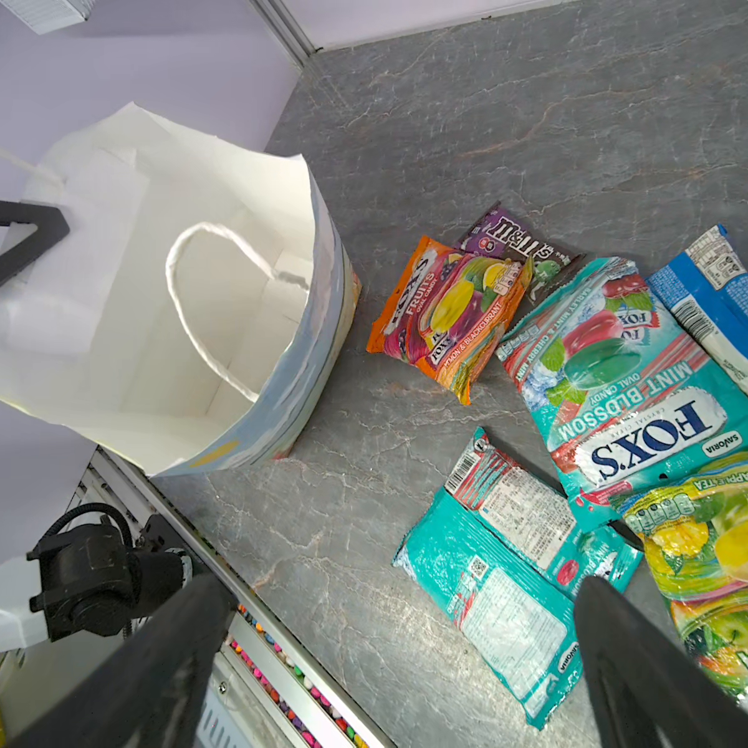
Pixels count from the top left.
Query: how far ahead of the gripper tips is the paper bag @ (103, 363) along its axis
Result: The paper bag @ (103, 363) is 201 mm ahead.
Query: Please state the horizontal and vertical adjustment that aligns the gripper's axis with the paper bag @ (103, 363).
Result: Go 207 mm left and 45 mm down.
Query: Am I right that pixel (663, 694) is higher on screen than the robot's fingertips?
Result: No.
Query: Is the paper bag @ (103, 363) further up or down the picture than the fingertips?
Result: In the picture, the paper bag @ (103, 363) appears further up.
